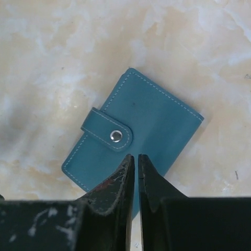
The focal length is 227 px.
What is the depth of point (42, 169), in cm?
20.9
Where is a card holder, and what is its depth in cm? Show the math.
Location: (146, 118)
Edge pixels: (88, 114), (168, 170)
Span in the image = sqrt((168 - 88)^2 + (170 - 114)^2) = 98 px
True span: about 8.0 cm
Distance = focal length * true span / span in the image = 227 * 8.0 / 98 = 18.5 cm
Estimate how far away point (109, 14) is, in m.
0.204
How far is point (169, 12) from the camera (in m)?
0.198
